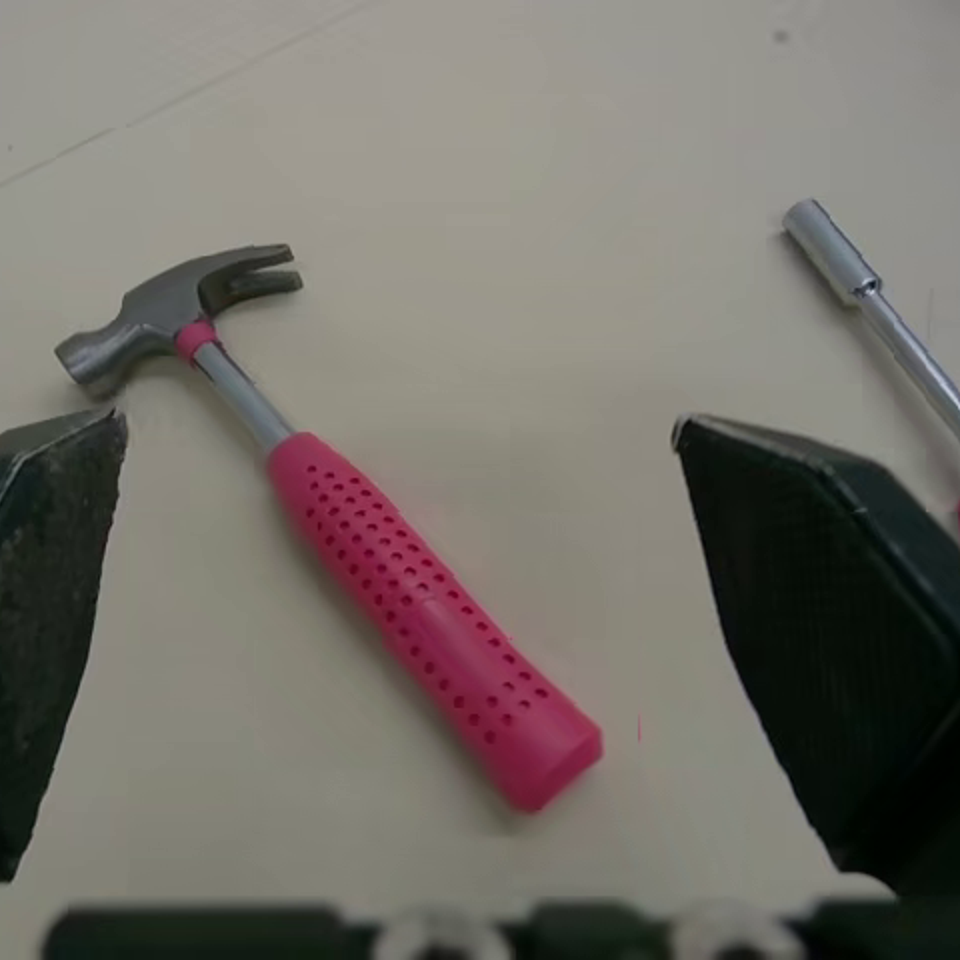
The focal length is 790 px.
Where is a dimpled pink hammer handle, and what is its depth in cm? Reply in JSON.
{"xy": [527, 731], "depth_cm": 14.8}
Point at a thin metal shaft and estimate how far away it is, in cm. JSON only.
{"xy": [265, 421], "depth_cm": 19.1}
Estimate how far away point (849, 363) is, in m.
0.190
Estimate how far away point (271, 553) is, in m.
0.191
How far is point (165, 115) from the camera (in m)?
0.268
